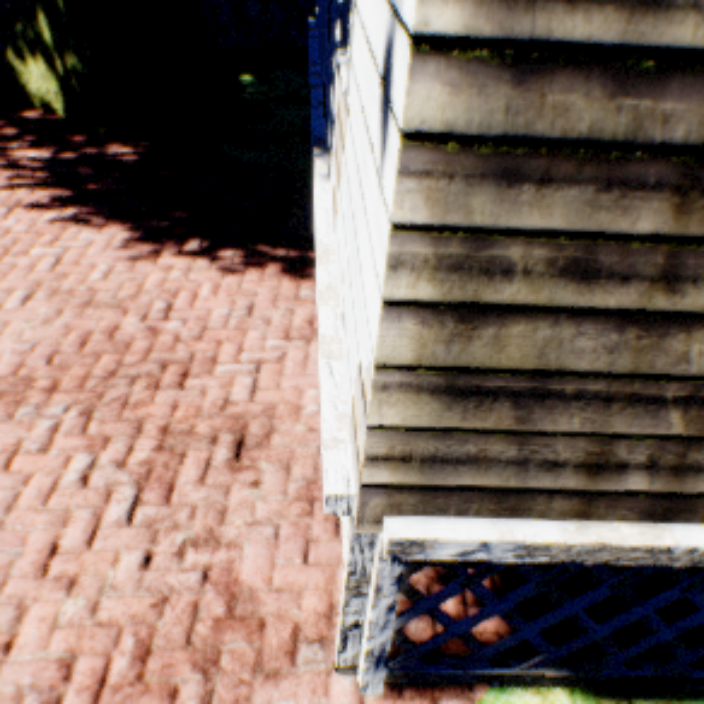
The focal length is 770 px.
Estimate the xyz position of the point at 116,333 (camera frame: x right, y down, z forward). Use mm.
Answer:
(-1750, -117, 5658)

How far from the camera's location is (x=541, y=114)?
79.6 inches

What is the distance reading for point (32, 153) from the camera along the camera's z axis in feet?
29.1

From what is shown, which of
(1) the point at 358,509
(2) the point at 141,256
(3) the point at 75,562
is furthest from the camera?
(2) the point at 141,256

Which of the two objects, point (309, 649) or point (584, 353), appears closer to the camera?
point (584, 353)

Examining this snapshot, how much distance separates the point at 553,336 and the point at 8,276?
5.26m

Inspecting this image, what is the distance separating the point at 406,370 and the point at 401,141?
705 mm

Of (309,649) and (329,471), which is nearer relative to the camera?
(329,471)

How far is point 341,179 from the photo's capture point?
14.2ft

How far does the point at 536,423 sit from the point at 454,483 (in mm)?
353

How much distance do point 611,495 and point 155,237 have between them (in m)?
5.44

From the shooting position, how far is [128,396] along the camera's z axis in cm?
500

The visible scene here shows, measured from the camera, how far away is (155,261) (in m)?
6.73

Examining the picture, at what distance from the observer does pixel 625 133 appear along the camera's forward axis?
2.06 meters

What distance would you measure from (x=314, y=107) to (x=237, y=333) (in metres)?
2.63

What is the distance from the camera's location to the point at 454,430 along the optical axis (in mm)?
2539

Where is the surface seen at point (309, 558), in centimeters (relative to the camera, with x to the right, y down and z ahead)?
(-22, 108, 393)

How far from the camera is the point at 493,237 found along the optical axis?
2189mm

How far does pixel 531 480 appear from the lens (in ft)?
8.77

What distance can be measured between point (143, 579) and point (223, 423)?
1336 mm

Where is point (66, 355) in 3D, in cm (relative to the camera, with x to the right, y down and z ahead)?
(-202, 4, 536)

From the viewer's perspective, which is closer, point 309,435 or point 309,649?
point 309,649

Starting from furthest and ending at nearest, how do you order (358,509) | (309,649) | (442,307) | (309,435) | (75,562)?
(309,435)
(75,562)
(309,649)
(358,509)
(442,307)
